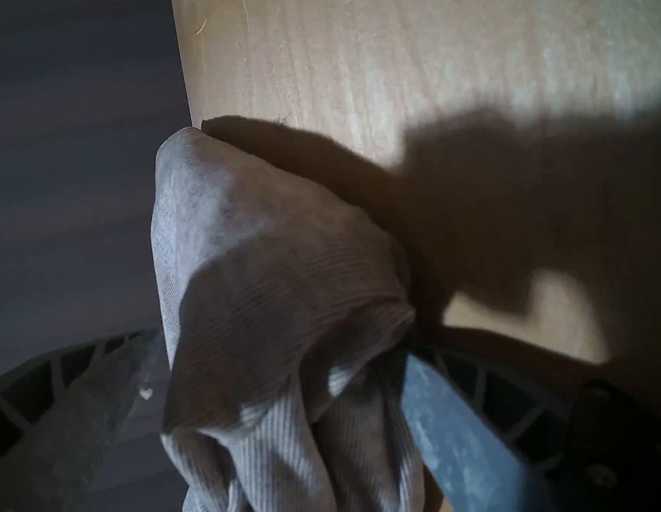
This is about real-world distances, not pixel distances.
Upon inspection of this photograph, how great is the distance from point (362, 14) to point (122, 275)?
0.864 metres

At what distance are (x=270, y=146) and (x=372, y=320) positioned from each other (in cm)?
11.6

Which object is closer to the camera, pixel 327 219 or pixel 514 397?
pixel 514 397

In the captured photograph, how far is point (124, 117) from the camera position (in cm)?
68.0

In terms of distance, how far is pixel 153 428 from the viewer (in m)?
0.988

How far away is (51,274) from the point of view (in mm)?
713

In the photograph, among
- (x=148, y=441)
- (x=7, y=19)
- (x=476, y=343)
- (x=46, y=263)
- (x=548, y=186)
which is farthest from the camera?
(x=148, y=441)

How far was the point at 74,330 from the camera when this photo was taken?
30.81 inches

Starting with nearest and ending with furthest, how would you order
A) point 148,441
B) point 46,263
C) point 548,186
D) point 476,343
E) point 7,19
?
point 548,186 → point 476,343 → point 7,19 → point 46,263 → point 148,441

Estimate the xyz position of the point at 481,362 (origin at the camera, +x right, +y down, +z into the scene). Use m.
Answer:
(0.035, 0.024, 0.087)

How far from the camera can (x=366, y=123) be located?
109 millimetres

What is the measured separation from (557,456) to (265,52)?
165mm

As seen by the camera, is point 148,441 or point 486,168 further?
point 148,441

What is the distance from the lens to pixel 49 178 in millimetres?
644

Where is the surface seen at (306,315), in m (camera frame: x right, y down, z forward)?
(-0.005, 0.014, 0.085)

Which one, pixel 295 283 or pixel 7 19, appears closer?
pixel 295 283

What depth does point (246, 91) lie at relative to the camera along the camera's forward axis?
181 millimetres

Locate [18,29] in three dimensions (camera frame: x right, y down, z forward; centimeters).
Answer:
(-56.9, -42.1, 51.1)

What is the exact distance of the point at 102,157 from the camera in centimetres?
68.5

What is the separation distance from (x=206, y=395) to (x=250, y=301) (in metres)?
0.024

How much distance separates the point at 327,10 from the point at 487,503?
0.133 meters

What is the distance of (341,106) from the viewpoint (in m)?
0.117
